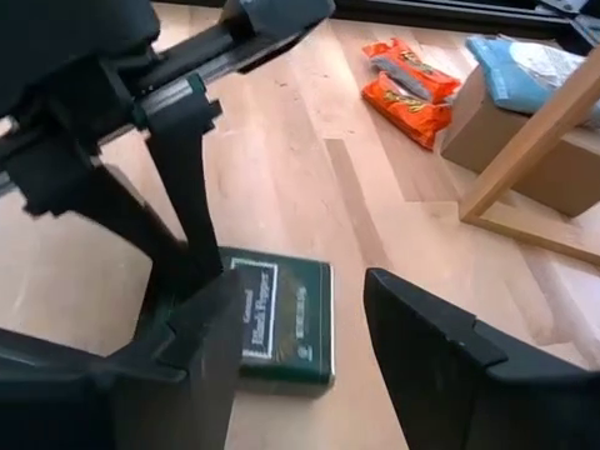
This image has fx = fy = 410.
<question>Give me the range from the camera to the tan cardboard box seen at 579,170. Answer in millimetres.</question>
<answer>274 millimetres</answer>
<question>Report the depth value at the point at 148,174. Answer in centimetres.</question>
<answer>23.4 centimetres</answer>
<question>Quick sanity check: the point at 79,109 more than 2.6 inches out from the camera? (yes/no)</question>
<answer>yes</answer>
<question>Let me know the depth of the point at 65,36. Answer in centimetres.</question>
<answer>8.4 centimetres</answer>
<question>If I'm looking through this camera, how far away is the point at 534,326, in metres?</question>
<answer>0.242 metres</answer>
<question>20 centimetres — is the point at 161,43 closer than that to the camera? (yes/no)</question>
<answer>no</answer>
